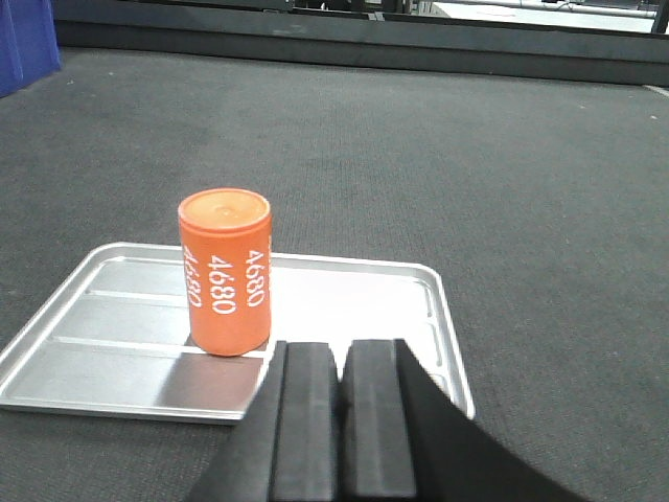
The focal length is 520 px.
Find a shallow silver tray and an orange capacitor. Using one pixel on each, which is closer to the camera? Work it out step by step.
Shallow silver tray: at (355, 294), depth ≈ 34.0 cm
Orange capacitor: at (225, 272), depth ≈ 25.6 cm
Comparison: 25.6 < 34.0
Closer to the camera: orange capacitor
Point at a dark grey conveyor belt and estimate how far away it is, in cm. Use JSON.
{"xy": [439, 157], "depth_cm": 57.1}
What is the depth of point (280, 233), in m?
0.41
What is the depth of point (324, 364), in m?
0.10
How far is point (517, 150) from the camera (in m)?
0.61
